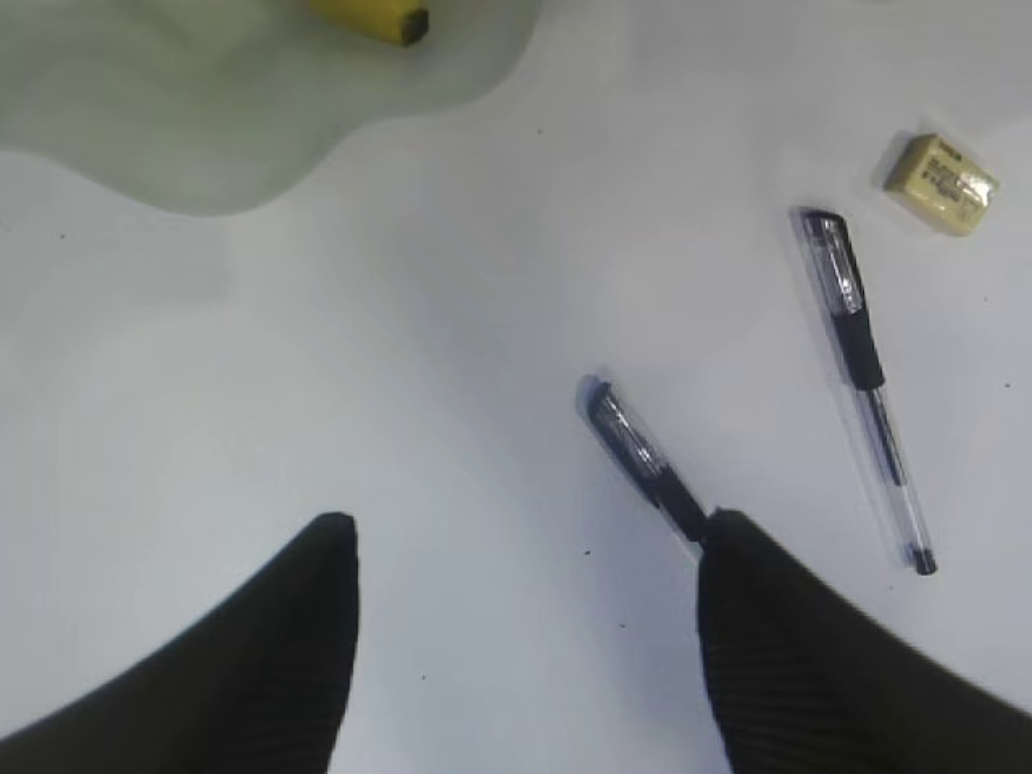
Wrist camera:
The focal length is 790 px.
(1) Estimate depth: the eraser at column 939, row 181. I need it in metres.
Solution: 0.274 m.
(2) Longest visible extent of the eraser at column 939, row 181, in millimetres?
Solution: 36 mm.
